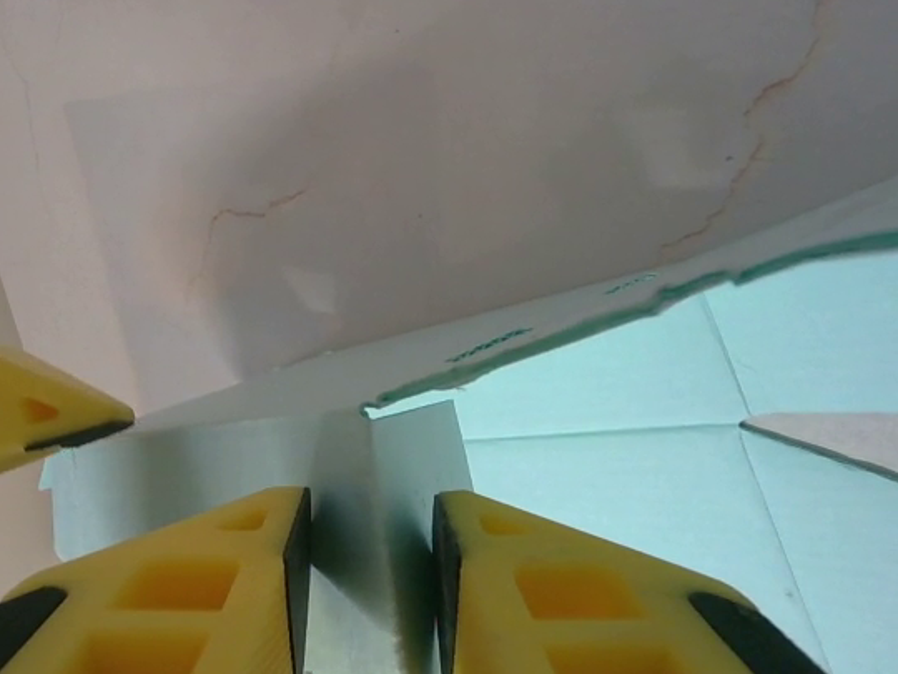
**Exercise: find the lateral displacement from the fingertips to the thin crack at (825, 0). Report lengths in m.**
0.081 right

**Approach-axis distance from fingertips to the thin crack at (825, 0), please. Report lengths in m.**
0.060

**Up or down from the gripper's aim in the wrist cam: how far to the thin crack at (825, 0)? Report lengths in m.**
0.066 up

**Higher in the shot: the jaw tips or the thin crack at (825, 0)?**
the thin crack at (825, 0)

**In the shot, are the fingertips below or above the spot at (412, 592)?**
above

